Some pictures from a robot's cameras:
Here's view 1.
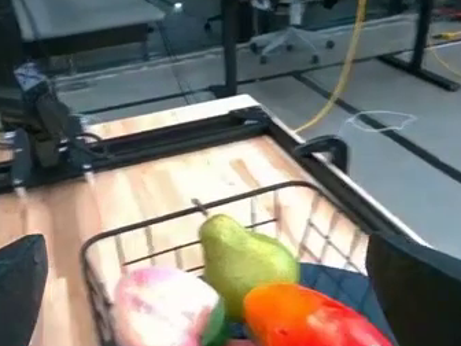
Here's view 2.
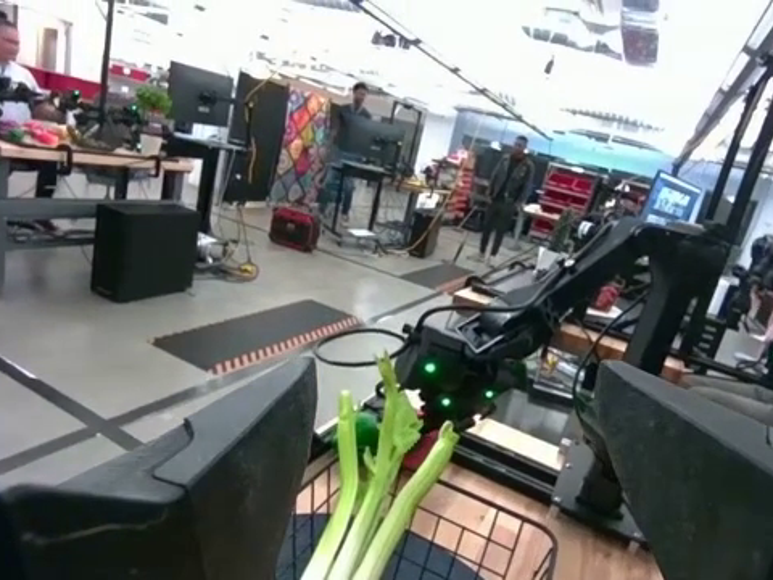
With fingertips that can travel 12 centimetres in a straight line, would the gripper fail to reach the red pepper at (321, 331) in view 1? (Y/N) Y
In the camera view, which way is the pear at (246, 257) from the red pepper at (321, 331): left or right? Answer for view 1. left
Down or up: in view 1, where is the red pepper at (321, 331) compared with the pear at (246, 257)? down
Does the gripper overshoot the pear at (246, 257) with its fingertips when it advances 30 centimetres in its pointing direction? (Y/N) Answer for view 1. Y
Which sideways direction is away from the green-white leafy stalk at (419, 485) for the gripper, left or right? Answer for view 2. right
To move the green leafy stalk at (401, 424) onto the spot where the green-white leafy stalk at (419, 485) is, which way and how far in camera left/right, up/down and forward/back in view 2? right 2 centimetres, down 5 centimetres, back 3 centimetres
